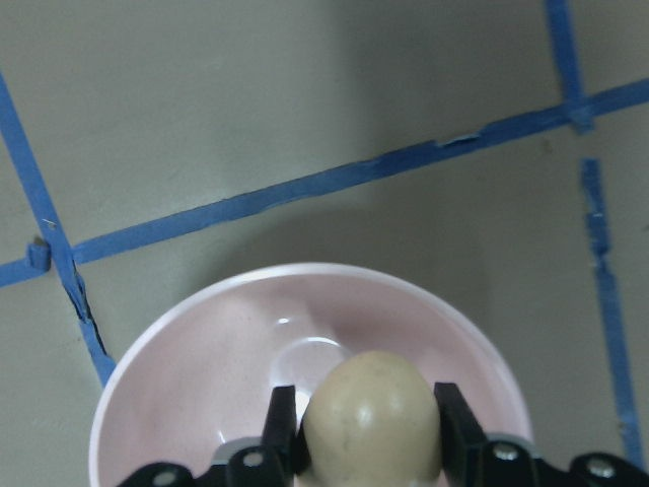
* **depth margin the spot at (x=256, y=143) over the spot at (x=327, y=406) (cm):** 7.3
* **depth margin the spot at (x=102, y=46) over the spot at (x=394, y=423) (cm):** 7.5
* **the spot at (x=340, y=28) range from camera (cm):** 20.5
